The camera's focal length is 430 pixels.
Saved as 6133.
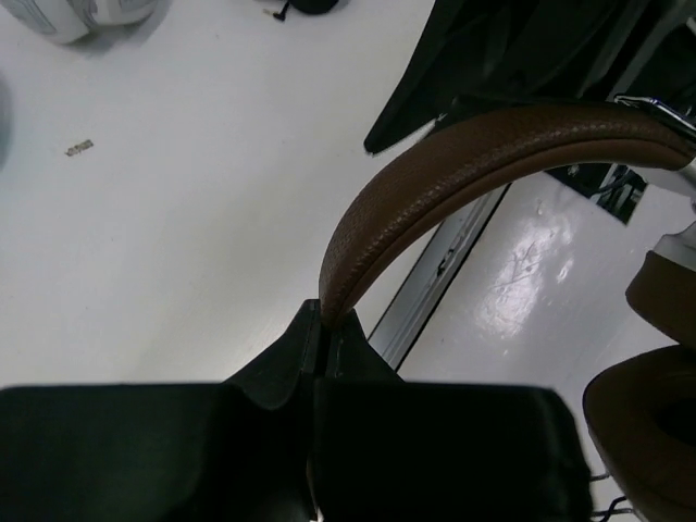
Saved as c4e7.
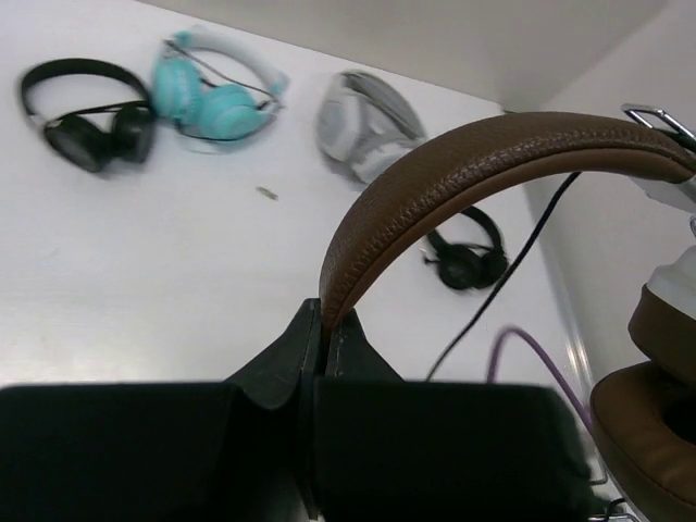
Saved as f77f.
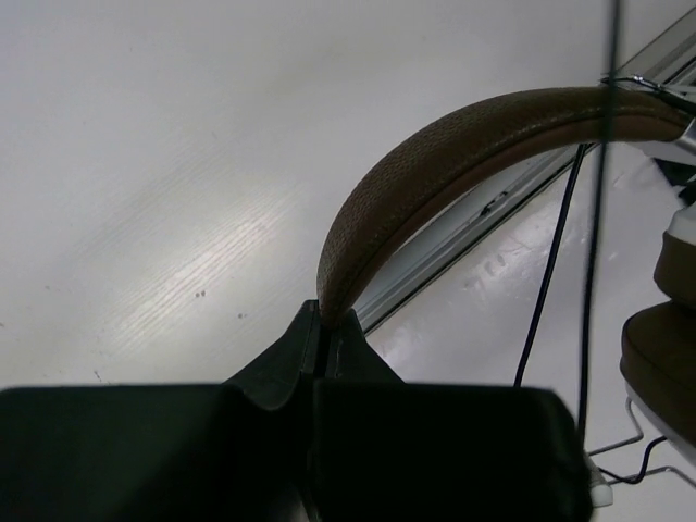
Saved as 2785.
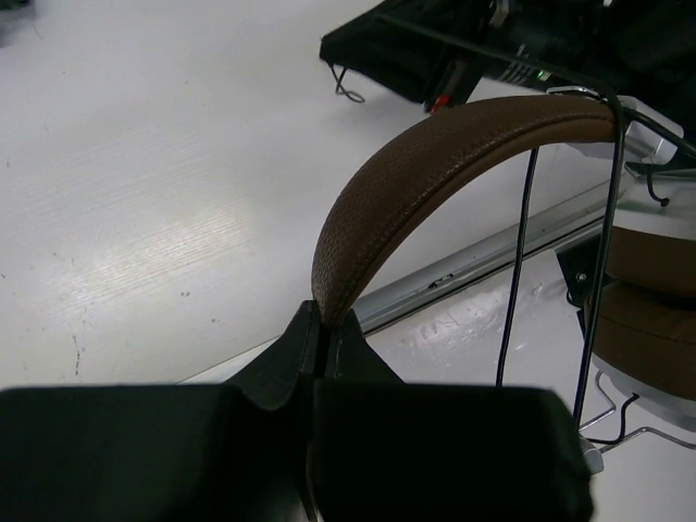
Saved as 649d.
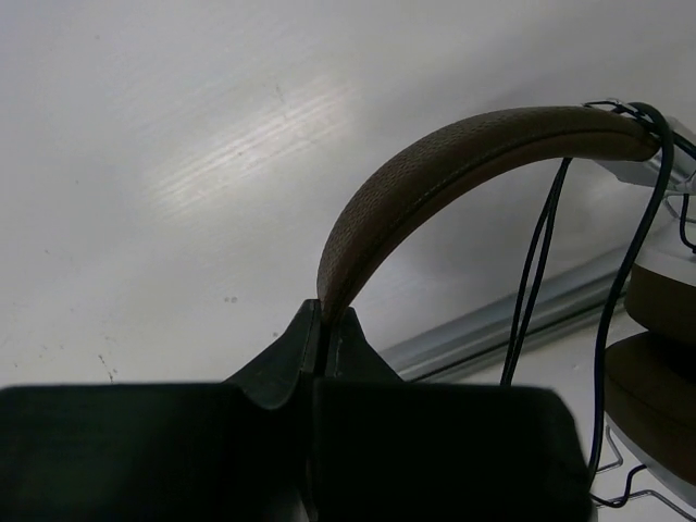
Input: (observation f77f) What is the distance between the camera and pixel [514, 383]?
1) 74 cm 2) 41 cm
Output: 2) 41 cm
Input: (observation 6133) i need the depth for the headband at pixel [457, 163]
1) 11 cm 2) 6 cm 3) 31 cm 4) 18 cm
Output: 1) 11 cm
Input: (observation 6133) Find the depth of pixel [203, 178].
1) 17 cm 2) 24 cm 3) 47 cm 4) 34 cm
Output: 3) 47 cm
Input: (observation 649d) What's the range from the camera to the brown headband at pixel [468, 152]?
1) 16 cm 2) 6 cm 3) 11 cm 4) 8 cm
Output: 3) 11 cm
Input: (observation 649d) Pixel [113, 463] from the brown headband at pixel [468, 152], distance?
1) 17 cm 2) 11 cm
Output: 2) 11 cm
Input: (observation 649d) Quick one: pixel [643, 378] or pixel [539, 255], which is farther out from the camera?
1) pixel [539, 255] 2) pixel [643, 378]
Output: 1) pixel [539, 255]
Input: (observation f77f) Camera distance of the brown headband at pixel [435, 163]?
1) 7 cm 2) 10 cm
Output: 2) 10 cm
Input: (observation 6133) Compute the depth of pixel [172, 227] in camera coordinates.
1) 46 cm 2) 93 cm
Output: 1) 46 cm
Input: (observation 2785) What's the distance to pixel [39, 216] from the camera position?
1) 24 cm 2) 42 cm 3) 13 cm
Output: 2) 42 cm
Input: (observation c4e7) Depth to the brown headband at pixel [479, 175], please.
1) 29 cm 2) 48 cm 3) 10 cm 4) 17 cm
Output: 3) 10 cm
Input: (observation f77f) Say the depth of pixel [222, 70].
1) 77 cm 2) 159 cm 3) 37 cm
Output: 3) 37 cm
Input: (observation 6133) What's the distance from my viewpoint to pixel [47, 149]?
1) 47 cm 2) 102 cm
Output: 1) 47 cm
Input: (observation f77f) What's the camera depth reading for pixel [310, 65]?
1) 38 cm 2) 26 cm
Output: 1) 38 cm
